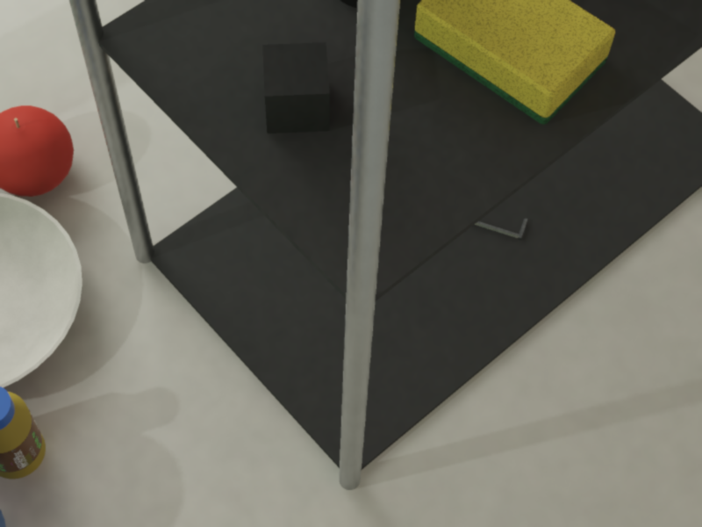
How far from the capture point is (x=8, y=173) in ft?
3.311

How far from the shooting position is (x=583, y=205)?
3.477ft

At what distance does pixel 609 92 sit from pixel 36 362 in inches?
18.36

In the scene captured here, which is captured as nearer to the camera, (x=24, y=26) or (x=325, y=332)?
(x=325, y=332)

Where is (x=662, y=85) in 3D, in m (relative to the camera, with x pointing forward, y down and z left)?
(1.122, -0.157, -0.276)

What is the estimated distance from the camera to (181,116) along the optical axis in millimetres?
760

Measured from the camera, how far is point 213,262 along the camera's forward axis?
40.41 inches

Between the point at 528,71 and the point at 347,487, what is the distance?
35.4cm

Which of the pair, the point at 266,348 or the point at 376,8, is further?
the point at 266,348

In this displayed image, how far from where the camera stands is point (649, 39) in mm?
796

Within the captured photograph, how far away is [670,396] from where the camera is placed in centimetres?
98.3

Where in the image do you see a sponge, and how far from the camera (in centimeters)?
(519,47), 75.1 centimeters

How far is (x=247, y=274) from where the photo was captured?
40.22 inches

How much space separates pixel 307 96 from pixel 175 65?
101mm

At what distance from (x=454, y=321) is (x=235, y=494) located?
0.220m

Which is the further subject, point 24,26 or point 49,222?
point 24,26

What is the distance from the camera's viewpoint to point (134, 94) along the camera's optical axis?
111.2cm

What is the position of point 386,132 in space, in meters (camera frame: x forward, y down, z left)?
(0.543, -0.056, -0.015)
